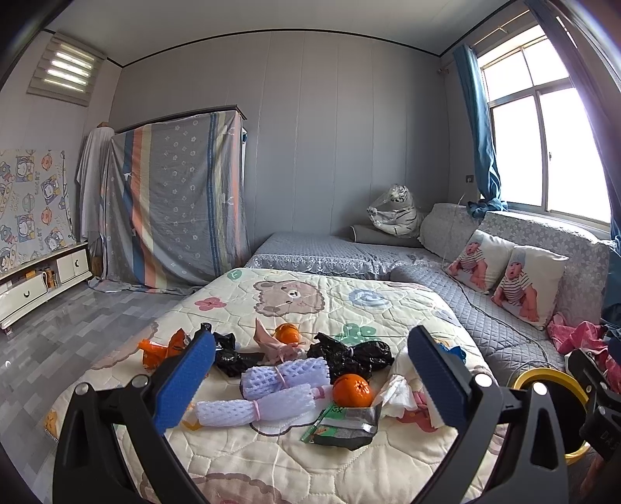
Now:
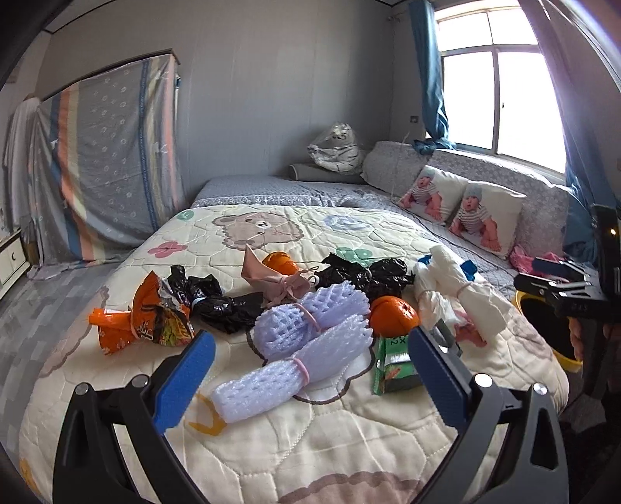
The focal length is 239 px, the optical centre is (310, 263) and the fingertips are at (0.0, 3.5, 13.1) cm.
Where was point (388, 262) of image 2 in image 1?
[370, 345]
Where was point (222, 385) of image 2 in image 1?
[202, 402]
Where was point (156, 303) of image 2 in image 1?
[182, 347]
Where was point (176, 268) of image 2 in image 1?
[205, 325]
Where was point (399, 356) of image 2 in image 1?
[331, 421]
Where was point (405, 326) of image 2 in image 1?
[353, 401]
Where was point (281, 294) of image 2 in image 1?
[276, 357]
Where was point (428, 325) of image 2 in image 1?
[373, 404]
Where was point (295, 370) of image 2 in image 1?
[251, 408]
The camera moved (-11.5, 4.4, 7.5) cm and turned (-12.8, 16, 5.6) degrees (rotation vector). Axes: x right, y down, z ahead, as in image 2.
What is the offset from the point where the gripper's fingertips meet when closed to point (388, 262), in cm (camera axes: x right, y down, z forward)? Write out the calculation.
In image 1: (370, 345)
Lens distortion: small
With the camera's turn undone = (370, 345) rotated by (12.8, -16, -5.6) degrees = (305, 284)
Disparity in x = 305 - 388 = -83 px
Pixels from centre = 305 - 310 = -5 px
Depth = (focal length * move right - pixels from centre * move ahead) / disparity = (239 * (-11.5) - (-5) * 7.5) / (-83) = (-2748.5 - (-37.5)) / (-83) = -2711 / (-83) = 32.7 cm
Right of the camera: about 11.0 cm
Down from the camera: about -0.2 cm
From the fingertips = (right, down, depth) - fingertips = (11.0, -0.2, 32.7) - (0.0, 3.5, 13.1) = (11.0, -3.7, 19.6) cm
Would the fingertips close on that exact spot? no
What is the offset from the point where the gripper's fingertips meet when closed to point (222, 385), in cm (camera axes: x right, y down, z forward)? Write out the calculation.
In image 1: (202, 402)
Lens distortion: too large to triangulate
Depth: about 13.9 cm
Right of the camera: about -6.0 cm
Down from the camera: about 8.3 cm
From the fingertips = (right, down, depth) - fingertips = (-6.0, 8.3, 13.9) - (0.0, 3.5, 13.1) = (-6.0, 4.8, 0.8) cm
Would the fingertips close on that exact spot? no
